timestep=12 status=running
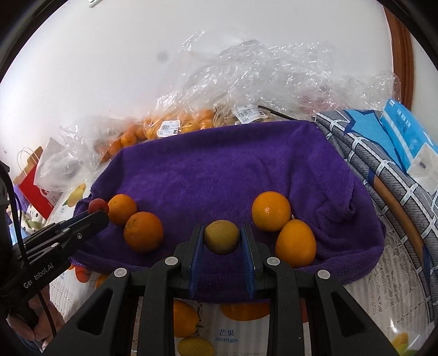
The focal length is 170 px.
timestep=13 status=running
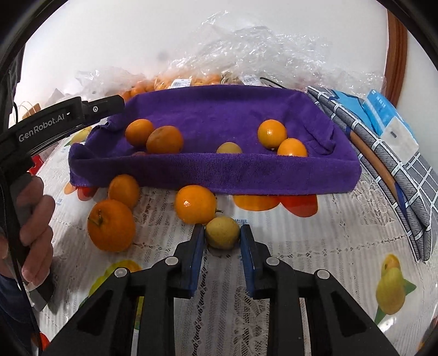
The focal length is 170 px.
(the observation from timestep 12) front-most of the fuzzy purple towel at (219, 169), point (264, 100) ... The fuzzy purple towel at (219, 169).
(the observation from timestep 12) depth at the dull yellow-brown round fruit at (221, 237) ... 105 millimeters.
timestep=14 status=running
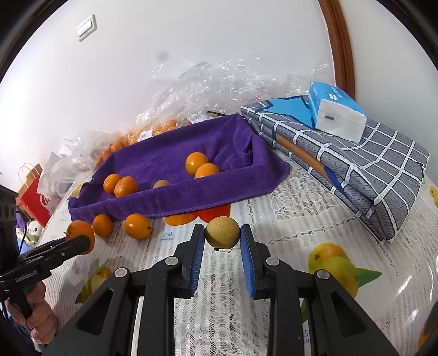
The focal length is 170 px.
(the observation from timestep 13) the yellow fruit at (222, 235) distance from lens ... 109 millimeters.
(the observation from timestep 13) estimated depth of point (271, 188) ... 145 millimeters.
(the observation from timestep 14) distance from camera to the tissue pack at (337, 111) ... 194 millimeters.
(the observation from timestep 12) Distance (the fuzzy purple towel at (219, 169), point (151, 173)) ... 109 millimeters.
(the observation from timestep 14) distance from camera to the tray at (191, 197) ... 189 millimeters.
